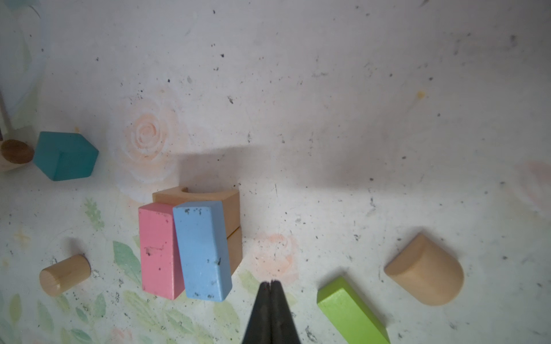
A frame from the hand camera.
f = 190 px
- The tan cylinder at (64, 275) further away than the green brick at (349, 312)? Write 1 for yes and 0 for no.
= 1
